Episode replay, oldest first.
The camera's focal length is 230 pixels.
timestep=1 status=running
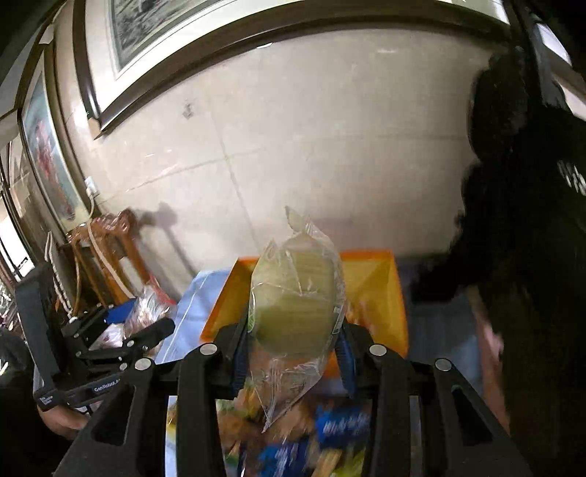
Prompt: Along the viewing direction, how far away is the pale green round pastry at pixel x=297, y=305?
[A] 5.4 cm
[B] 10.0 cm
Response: B

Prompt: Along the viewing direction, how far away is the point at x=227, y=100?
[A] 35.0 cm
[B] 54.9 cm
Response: A

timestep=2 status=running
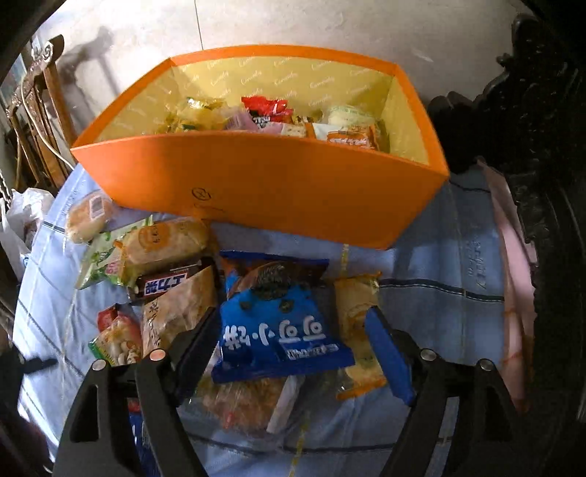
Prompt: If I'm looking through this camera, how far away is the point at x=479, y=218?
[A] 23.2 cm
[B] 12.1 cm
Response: A

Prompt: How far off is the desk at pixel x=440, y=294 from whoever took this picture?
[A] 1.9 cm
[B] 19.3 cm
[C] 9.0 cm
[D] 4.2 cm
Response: B

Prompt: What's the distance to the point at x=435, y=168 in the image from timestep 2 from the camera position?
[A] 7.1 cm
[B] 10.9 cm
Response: B

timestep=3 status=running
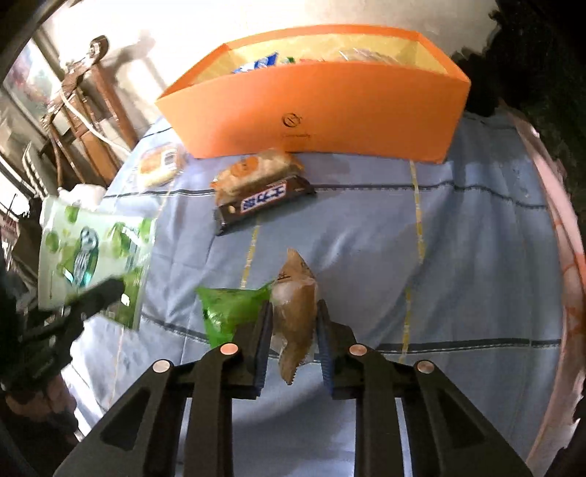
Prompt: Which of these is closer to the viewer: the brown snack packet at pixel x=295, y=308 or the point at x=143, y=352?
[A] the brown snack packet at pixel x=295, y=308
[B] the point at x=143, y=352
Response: A

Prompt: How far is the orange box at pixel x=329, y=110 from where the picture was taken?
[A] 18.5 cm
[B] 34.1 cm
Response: A

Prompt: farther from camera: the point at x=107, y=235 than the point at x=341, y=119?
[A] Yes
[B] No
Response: B

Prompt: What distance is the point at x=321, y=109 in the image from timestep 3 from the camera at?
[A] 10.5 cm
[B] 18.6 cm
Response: B

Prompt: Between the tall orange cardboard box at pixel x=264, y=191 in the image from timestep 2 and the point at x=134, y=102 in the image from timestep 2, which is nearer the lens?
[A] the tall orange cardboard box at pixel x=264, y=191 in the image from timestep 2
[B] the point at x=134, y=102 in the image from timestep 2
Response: A

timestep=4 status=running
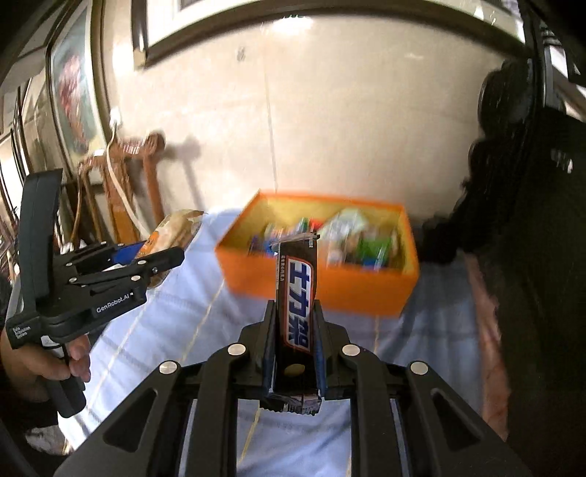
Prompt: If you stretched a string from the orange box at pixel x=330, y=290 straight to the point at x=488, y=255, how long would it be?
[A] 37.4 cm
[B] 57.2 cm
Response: A

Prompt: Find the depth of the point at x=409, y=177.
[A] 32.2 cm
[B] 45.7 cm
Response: B

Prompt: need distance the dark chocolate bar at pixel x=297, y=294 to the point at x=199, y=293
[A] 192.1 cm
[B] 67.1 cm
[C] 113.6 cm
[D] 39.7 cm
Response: D

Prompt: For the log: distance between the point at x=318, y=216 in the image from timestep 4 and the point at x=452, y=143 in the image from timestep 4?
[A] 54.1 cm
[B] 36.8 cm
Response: B

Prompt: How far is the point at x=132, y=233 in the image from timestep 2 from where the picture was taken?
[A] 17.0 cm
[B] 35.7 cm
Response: A

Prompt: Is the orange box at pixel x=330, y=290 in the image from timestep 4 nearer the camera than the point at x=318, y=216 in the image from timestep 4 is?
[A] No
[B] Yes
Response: B

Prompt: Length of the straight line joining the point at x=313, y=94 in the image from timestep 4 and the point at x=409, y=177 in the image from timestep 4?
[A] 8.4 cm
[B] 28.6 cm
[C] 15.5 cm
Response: B

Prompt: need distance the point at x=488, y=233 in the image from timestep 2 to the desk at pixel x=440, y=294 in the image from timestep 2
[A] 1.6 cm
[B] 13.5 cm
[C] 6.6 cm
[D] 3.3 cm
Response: B

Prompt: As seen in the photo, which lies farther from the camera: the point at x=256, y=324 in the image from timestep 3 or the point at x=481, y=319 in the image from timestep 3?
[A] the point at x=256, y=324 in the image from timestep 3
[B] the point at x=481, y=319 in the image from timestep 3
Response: B

